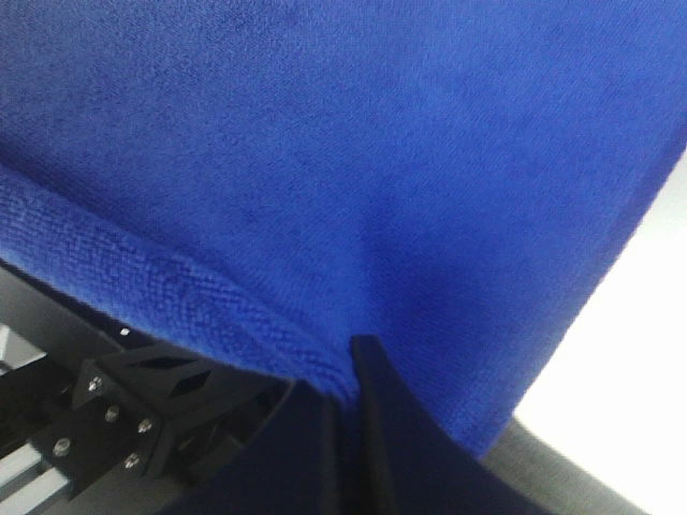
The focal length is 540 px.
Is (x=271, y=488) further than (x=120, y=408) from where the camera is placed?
No

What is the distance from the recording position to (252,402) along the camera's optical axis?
20.42 inches

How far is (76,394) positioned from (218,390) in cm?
11.4

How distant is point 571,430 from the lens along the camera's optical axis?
0.946ft

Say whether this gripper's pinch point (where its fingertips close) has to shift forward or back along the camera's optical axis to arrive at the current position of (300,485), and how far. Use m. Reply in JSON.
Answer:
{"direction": "back", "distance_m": 0.055}

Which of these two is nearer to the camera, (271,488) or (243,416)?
(271,488)

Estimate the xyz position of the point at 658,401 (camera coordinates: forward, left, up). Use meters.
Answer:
(0.265, -0.154, -0.080)

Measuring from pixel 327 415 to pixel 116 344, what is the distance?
0.447 m

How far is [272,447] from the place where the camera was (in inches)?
2.96

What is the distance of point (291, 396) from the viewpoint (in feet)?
0.298

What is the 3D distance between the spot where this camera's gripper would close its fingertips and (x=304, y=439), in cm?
4.3

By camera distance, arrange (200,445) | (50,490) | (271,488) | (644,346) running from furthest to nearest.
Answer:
(200,445), (50,490), (644,346), (271,488)

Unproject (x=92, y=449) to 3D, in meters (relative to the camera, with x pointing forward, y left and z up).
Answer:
(0.369, 0.171, -0.143)

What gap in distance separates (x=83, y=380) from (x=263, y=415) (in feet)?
0.550

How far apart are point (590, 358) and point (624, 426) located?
39 mm

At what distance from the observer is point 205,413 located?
43.5cm

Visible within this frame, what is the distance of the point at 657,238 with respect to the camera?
0.810 feet

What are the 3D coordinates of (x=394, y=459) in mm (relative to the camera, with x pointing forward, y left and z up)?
(72, -7, -29)

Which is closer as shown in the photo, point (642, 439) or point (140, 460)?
point (642, 439)

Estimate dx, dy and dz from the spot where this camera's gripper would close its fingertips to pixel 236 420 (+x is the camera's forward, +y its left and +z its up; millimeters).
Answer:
(360, 95, -130)

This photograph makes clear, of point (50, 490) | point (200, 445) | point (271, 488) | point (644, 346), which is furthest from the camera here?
point (200, 445)

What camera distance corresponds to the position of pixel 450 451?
75 mm

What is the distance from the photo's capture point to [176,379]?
1.462 ft

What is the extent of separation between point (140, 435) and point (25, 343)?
217 mm

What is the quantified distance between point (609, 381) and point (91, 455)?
0.326 m

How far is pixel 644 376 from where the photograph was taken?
265 millimetres

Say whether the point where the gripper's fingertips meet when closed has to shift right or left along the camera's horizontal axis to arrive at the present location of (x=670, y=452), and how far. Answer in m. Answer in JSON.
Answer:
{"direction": "right", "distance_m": 0.162}
